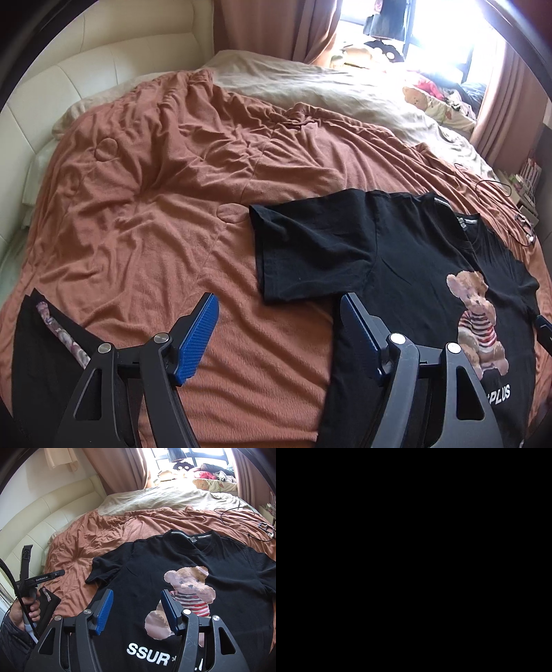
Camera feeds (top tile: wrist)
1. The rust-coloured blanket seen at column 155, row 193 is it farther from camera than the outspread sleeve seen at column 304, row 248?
yes
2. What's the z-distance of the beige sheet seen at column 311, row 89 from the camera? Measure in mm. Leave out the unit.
588
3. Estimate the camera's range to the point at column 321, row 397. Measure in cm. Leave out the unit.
17.4
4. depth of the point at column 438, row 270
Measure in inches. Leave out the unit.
11.2
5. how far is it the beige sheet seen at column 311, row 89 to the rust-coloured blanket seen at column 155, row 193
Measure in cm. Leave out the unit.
59.1
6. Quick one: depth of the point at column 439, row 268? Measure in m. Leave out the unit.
0.289
